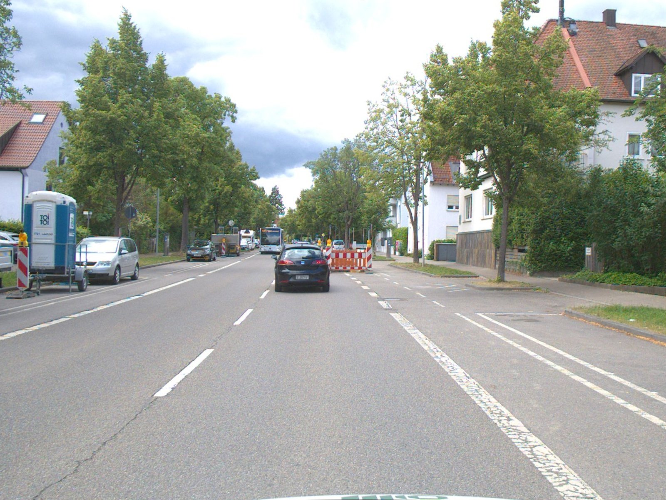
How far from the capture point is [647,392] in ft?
23.1

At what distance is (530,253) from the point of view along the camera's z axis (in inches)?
1203

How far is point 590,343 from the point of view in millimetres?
10564

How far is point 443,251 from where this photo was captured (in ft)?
176

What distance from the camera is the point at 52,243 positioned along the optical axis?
19.4 metres

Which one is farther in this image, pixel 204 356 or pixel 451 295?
pixel 451 295

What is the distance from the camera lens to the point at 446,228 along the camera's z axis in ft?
200

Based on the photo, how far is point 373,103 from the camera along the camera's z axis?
42301 millimetres

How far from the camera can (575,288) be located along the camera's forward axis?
2228cm

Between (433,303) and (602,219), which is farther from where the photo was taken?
(602,219)

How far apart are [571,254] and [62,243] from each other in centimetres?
2173

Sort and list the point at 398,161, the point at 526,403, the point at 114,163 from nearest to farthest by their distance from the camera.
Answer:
the point at 526,403 → the point at 114,163 → the point at 398,161

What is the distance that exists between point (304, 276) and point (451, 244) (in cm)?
3519

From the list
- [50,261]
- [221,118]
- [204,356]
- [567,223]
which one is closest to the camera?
[204,356]

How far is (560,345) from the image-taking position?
1042 cm

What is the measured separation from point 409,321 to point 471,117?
9.98 m

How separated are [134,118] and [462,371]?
27938 millimetres

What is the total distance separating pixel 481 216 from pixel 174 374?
111 feet

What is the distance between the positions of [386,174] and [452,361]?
32.5m

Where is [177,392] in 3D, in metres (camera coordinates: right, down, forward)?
(-1.59, 1.40, 6.99)

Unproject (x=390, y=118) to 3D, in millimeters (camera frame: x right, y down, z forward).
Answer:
(3596, -7809, 41860)

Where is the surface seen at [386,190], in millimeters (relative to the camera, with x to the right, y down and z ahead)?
(3332, -3568, 41974)

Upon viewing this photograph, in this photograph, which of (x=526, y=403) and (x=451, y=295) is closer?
(x=526, y=403)
